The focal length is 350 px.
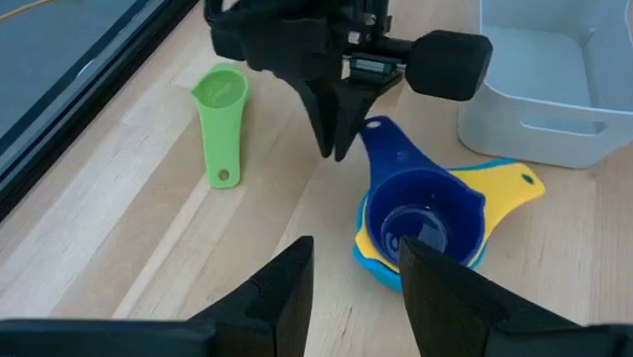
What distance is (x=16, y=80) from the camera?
5.813ft

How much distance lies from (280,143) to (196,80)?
0.434ft

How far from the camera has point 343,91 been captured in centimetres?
23.3

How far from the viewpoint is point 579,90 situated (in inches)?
13.55

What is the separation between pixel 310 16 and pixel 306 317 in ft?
0.46

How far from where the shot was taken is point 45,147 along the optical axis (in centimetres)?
33.4

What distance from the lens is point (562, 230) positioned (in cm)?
27.7

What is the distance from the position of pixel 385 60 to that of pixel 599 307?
235 mm

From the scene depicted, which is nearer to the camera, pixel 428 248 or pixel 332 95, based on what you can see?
pixel 428 248

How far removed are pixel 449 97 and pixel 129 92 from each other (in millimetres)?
338

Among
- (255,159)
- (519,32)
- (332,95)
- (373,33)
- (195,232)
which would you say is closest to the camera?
(373,33)

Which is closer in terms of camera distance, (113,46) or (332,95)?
(332,95)

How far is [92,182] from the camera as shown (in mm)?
326

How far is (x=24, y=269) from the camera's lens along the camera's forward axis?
0.938 feet

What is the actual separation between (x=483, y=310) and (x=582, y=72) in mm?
405

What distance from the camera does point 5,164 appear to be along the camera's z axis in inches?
12.73

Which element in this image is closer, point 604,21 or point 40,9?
point 604,21

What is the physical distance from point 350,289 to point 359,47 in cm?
17.2

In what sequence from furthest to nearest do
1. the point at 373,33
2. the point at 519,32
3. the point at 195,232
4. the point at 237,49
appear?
1. the point at 519,32
2. the point at 195,232
3. the point at 237,49
4. the point at 373,33

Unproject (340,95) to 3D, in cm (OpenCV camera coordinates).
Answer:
(1.7, -5.6, 23.8)

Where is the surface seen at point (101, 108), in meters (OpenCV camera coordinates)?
(-0.227, -0.074, 0.372)

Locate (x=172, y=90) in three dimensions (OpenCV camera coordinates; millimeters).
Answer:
(-155, -95, 381)

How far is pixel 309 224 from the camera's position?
292 millimetres
